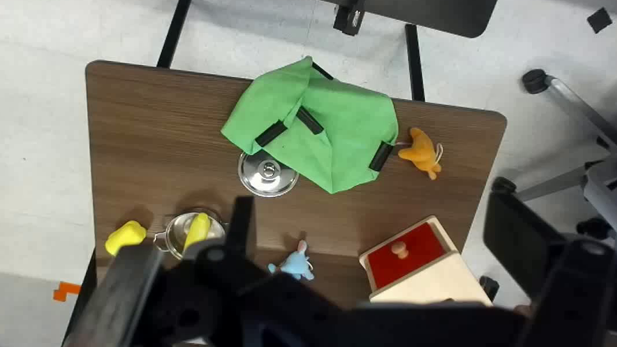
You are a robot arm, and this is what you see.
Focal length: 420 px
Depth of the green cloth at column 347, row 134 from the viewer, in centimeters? around 60.7 centimeters
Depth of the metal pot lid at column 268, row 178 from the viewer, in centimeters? around 66.7 centimeters
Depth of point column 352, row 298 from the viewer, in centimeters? around 77.4 centimeters
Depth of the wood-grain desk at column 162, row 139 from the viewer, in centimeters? around 64.4 centimeters
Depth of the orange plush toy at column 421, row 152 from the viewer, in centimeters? around 60.4 centimeters
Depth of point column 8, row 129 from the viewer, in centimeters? around 137.3 centimeters
